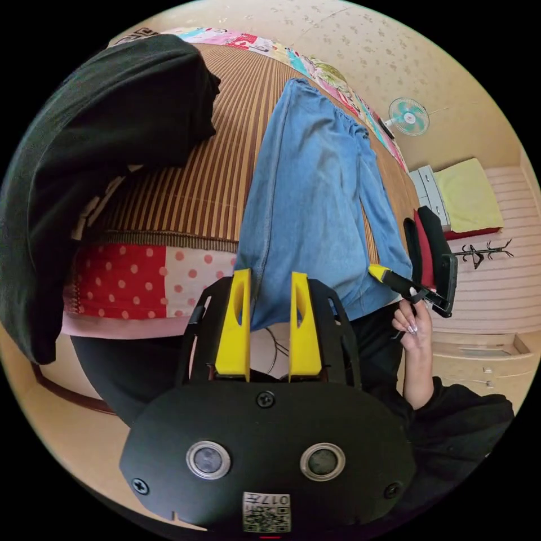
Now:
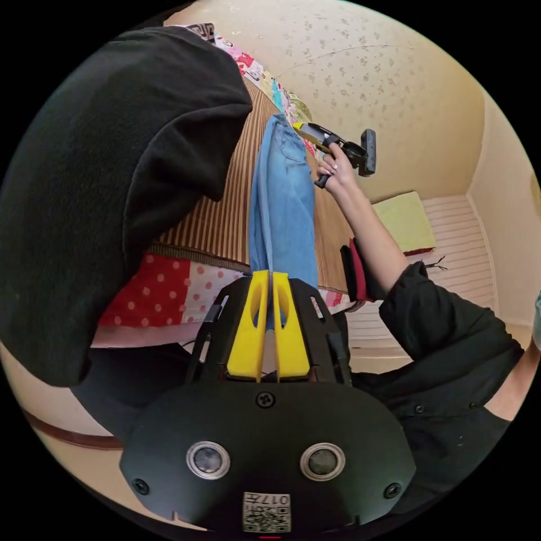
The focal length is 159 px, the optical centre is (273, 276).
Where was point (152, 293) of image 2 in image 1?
[128, 285]
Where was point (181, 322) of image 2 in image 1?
[166, 316]
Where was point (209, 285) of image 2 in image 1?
[193, 274]
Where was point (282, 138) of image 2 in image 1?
[303, 99]
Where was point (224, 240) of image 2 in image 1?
[213, 216]
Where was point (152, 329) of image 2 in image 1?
[134, 322]
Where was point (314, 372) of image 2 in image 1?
on the gripper
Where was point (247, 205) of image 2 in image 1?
[252, 168]
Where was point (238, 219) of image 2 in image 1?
[237, 186]
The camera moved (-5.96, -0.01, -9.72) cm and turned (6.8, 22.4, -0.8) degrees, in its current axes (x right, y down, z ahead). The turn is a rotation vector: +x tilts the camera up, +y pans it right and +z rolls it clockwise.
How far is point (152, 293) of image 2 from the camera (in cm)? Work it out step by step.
Same point in image 1: (128, 285)
Lens distortion: too large to triangulate
Estimated depth ≈ 15.8 cm
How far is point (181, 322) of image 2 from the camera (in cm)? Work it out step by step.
Same point in image 1: (166, 316)
Lens distortion: too large to triangulate
Estimated depth ≈ 19.6 cm
